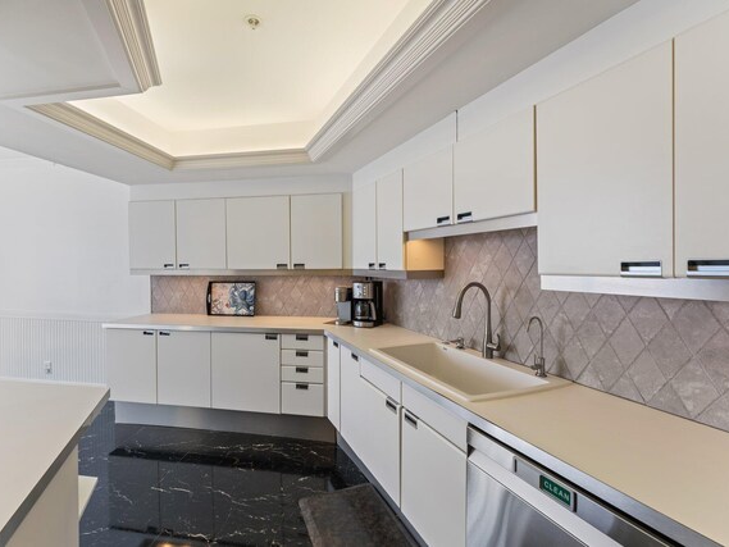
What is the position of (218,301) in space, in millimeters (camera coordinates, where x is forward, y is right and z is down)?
(3882, -1493, 287)

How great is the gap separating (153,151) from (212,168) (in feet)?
1.49

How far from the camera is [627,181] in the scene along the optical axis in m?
1.20

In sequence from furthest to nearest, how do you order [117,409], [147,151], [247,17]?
[117,409] → [147,151] → [247,17]

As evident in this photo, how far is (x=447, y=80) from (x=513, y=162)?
483 mm

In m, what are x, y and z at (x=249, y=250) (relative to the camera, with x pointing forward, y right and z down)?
(3.56, -1.08, -0.22)

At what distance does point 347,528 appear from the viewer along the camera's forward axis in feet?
6.74

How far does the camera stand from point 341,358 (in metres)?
2.78

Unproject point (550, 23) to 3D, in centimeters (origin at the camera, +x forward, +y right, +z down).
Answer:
(133, 63, -85)

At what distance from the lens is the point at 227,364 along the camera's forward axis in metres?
3.22

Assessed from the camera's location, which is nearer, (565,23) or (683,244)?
(683,244)

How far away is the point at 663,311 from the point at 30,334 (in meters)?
5.63

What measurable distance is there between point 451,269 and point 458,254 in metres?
0.12

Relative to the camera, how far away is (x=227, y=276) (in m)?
3.94

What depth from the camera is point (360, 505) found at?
2247 mm

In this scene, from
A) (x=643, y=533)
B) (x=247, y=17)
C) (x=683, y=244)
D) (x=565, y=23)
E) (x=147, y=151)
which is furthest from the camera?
(x=147, y=151)

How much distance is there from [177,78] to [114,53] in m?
1.10

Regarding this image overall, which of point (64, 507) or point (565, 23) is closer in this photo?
point (64, 507)

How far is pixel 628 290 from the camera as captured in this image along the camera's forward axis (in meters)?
1.21

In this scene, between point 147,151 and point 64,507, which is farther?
point 147,151

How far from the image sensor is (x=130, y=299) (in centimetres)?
408

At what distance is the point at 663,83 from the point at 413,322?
2186 millimetres

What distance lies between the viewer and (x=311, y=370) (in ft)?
10.1
